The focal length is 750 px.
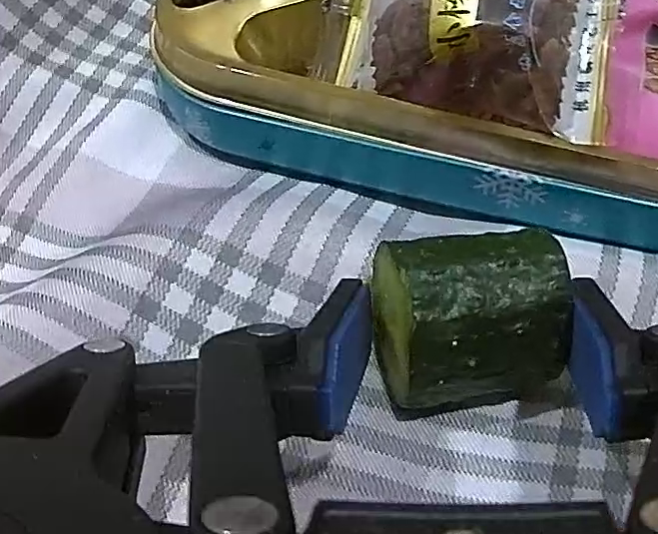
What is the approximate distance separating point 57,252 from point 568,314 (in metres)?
0.128

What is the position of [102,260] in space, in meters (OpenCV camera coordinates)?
(-0.054, 0.000, 0.173)

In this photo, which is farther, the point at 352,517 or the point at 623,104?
the point at 623,104

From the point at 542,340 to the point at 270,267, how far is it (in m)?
0.071

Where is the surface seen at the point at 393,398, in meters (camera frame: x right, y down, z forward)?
(0.013, 0.028, 0.157)

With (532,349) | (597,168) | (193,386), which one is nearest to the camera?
(193,386)

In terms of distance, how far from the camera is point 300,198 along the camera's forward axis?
0.194 m

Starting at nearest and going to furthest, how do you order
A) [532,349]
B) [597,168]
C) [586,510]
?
[586,510] → [532,349] → [597,168]

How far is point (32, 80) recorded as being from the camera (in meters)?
0.221

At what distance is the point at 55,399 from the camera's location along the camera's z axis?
9.4 centimetres

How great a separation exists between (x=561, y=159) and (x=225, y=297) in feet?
0.283

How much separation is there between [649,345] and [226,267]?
10.4cm

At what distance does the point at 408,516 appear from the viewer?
6.6cm

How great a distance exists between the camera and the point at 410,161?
0.599ft

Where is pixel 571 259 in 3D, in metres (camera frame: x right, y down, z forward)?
(0.059, -0.001, 0.178)

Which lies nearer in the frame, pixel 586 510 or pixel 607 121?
pixel 586 510

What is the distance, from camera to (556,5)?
16.7cm

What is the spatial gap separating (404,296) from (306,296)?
44mm

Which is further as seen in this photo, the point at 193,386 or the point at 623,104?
the point at 623,104

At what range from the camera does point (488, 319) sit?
0.135 m

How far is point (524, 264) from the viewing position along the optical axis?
13.9cm

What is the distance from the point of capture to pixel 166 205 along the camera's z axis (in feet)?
0.628

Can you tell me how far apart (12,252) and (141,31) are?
0.304 ft
